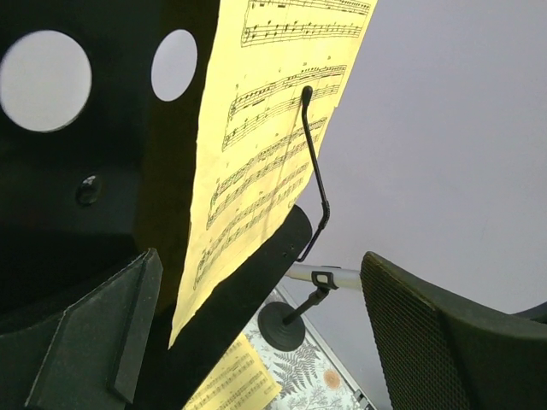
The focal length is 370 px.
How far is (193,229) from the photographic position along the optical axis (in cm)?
15.5

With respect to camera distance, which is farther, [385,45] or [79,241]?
[385,45]

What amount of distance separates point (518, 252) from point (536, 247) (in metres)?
0.03

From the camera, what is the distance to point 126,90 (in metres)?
0.10

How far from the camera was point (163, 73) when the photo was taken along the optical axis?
0.360ft

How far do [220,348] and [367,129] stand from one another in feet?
2.01

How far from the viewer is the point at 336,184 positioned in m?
0.80

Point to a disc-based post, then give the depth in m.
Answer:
[281,327], 0.787 m

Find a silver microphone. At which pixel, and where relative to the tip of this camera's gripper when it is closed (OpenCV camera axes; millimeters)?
[323,278], offset (98, 114, 531)

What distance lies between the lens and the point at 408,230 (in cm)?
71.8

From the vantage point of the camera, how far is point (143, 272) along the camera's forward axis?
0.13 meters

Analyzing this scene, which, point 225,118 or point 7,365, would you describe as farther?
point 225,118

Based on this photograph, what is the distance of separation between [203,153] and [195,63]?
35 millimetres

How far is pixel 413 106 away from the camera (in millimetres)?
669

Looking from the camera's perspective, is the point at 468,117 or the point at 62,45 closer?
the point at 62,45

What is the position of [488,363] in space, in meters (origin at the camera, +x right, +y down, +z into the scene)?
(0.038, 0.028, 0.065)

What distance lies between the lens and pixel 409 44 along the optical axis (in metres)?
0.65

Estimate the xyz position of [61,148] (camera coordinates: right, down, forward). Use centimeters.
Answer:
(-5.3, -1.4, 9.0)

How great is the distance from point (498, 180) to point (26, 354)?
686mm

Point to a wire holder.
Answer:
(316,171)
